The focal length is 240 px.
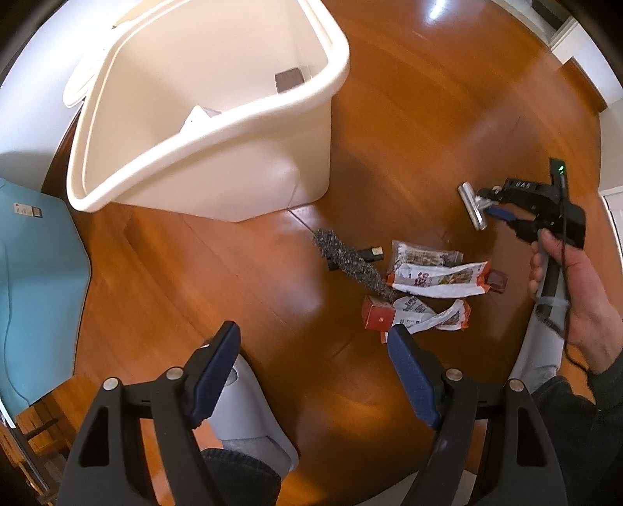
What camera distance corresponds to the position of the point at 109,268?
38.6cm

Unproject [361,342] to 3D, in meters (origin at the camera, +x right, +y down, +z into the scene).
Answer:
(0.078, 0.119, 0.335)

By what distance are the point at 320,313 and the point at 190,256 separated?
0.227 metres

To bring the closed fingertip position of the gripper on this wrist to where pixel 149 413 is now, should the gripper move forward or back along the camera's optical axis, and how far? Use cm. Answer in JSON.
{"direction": "back", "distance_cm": 7.4}

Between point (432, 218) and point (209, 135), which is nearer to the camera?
point (209, 135)

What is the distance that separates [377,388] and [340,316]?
13.9cm

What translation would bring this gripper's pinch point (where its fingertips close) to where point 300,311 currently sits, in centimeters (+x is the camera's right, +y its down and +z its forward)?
(-1.2, 3.8, 21.3)

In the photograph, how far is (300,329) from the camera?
0.344m

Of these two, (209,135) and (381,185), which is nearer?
(209,135)

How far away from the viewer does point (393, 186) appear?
12.70 inches

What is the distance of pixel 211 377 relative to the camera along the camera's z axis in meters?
0.075

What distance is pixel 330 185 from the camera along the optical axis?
1.092ft

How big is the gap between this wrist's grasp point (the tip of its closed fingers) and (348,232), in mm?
222

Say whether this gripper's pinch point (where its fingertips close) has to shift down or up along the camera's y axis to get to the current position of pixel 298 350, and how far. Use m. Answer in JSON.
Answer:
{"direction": "down", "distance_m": 0.098}

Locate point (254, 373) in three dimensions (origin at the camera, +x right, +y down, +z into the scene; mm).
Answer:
(-88, 182, 354)

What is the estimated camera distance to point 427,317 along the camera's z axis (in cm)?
30.6

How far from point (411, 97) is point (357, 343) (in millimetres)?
413

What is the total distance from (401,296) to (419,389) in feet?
0.866

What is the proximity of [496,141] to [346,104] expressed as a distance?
0.283 metres

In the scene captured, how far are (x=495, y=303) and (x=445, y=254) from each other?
13.6 cm

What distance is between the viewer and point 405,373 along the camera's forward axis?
0.297 ft

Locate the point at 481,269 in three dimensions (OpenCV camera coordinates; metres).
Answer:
(0.249, 0.011, 0.281)

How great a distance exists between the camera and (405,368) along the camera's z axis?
91 mm

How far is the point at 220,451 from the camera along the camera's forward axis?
0.262 metres
